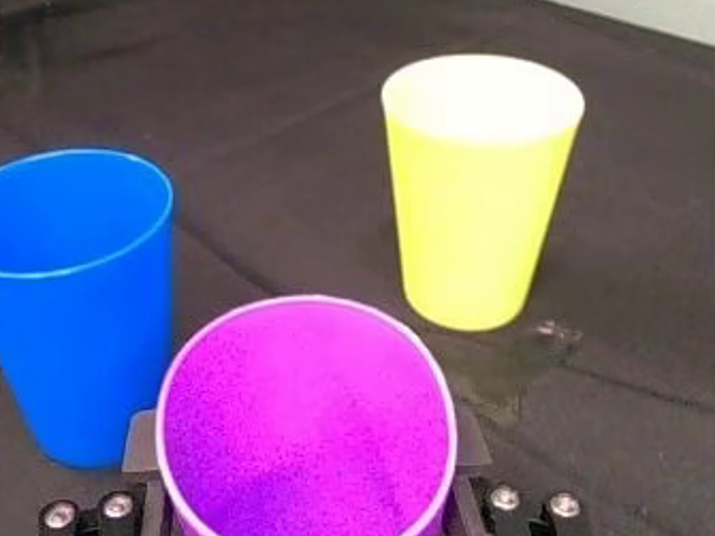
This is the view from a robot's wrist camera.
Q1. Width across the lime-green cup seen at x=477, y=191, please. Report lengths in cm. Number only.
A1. 5.2

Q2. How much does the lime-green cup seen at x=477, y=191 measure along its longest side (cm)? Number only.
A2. 9.7

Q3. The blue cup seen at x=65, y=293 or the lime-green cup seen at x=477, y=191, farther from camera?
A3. lime-green cup

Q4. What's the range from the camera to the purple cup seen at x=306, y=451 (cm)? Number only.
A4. 19.4

